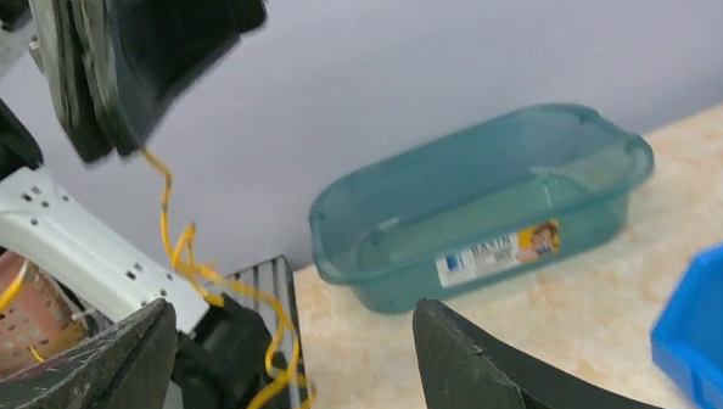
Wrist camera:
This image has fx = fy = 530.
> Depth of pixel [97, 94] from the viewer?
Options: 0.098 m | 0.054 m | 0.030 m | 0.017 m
0.098 m
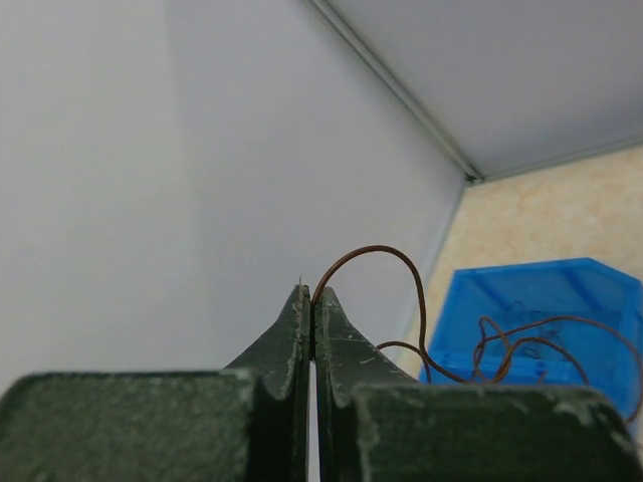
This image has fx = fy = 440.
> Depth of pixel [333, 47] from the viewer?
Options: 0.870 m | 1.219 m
0.870 m
